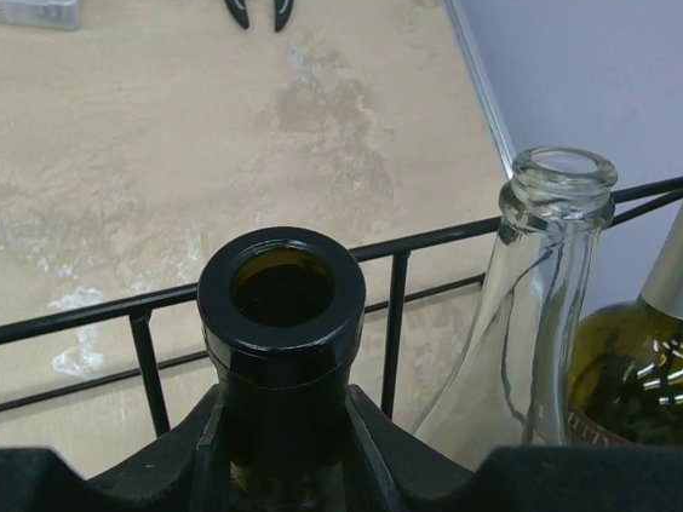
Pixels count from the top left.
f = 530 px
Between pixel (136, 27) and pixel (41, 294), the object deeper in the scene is pixel (136, 27).
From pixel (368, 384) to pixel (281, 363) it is 292 millimeters.
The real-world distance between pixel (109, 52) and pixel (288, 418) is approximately 368 millimeters.
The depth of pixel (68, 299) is 323 millimeters.
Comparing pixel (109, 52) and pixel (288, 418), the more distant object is pixel (109, 52).
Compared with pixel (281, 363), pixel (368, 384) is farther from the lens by 282 millimeters.
